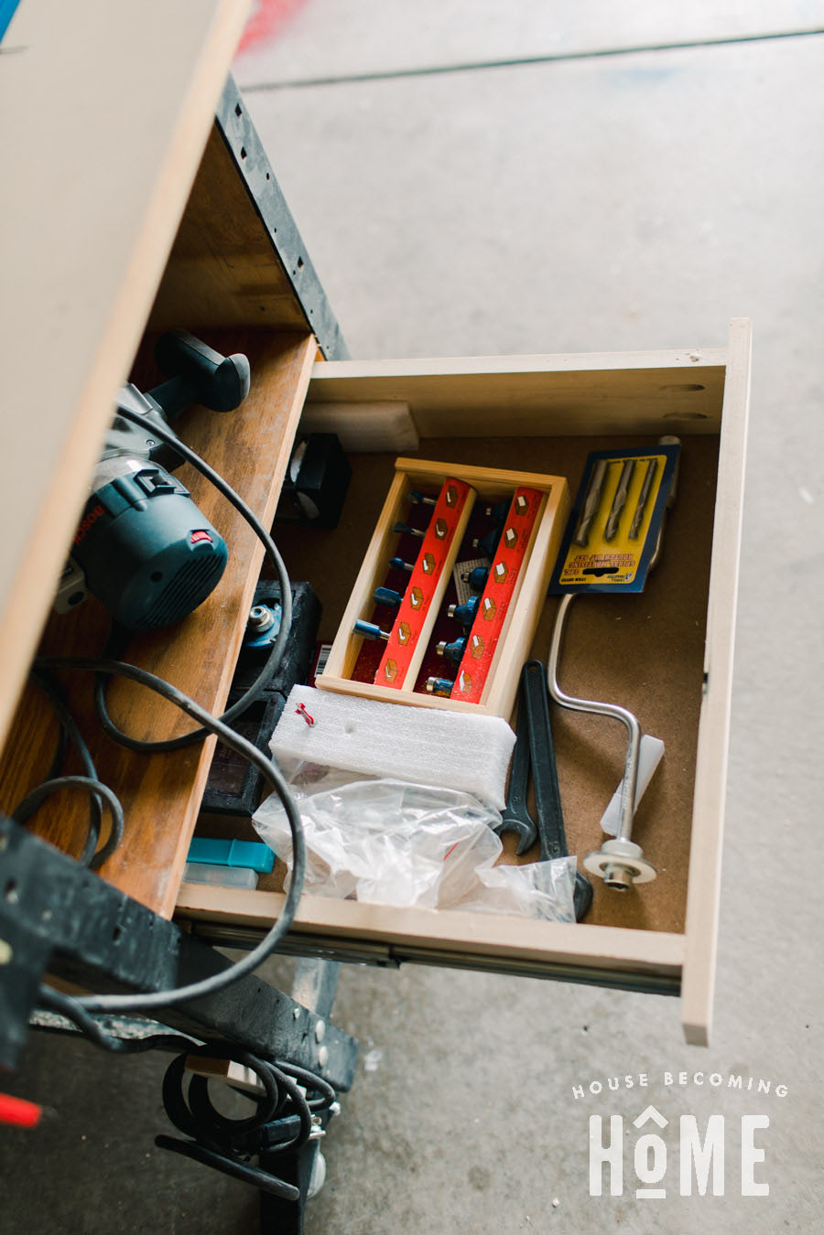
> Among the open-end wrench at [548, 779] and the clear plastic bag at [409, 847], which one is larger lengthwise?
(A) the clear plastic bag (B) the open-end wrench
(A) the clear plastic bag
> What would a ruler say the wooden tray organizer is, lengthwise?
(A) 26.2 cm (B) 46.7 cm (C) 8.2 cm (D) 14.7 cm
(A) 26.2 cm
